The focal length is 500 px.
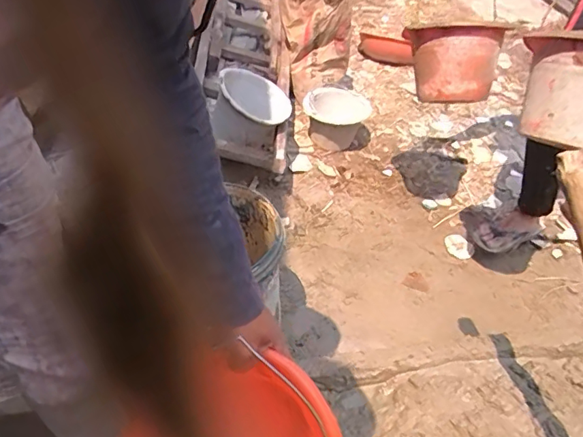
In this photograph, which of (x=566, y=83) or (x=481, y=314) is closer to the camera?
(x=566, y=83)

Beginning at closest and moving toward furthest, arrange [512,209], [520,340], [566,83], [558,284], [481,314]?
[566,83] → [520,340] → [481,314] → [558,284] → [512,209]

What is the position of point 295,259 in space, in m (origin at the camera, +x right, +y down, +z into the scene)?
(0.011, 0.117, 1.433)

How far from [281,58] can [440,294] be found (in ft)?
4.158

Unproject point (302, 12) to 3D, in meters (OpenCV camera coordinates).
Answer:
(0.045, -0.832, 2.012)

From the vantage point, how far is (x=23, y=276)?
629mm

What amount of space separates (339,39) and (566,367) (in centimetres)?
146.0

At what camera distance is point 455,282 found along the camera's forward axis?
1.387 meters

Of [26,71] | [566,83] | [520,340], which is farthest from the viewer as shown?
[520,340]

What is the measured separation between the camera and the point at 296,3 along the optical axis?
2018mm

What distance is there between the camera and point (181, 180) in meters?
0.472

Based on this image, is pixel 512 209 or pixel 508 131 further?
pixel 508 131

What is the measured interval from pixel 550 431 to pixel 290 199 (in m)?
0.980

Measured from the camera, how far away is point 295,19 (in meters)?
2.025

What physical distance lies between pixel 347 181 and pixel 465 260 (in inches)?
19.56

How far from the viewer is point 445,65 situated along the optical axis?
4.134 feet

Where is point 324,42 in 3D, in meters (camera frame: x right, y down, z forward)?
(0.134, -0.717, 2.028)

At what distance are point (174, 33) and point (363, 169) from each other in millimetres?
1445

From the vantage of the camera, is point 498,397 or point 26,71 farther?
point 498,397

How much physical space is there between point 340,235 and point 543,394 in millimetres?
705

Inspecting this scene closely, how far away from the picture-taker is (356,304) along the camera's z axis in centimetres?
131.6

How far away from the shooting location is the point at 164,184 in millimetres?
475

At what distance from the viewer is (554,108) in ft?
3.001
